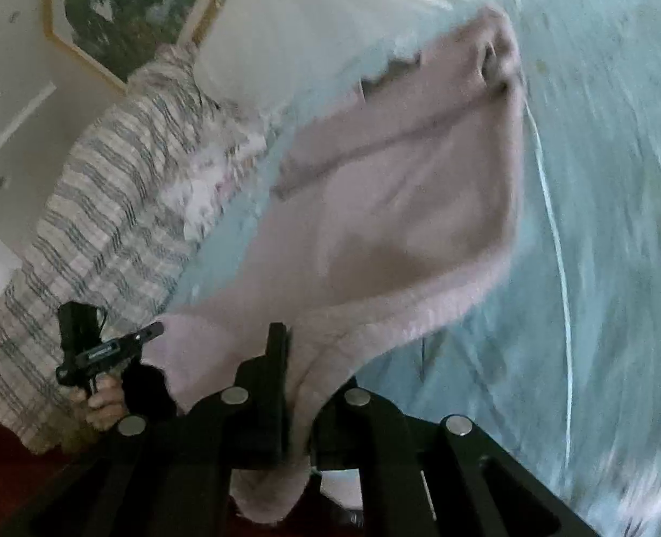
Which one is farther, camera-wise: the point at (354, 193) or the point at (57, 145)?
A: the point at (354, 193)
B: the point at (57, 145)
B: the point at (57, 145)
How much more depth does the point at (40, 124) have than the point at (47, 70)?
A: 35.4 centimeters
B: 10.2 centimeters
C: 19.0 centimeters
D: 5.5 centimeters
A: 35.4 centimeters
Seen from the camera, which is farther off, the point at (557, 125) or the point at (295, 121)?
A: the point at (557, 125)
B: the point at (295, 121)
B: the point at (295, 121)
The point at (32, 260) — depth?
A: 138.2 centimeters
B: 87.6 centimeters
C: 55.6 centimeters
C: 55.6 centimeters
